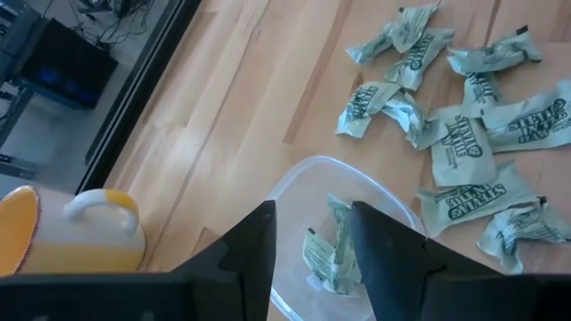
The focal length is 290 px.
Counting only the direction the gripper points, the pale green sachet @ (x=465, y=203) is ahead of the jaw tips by 0.06 m.
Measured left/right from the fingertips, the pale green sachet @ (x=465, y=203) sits 0.09 m right.
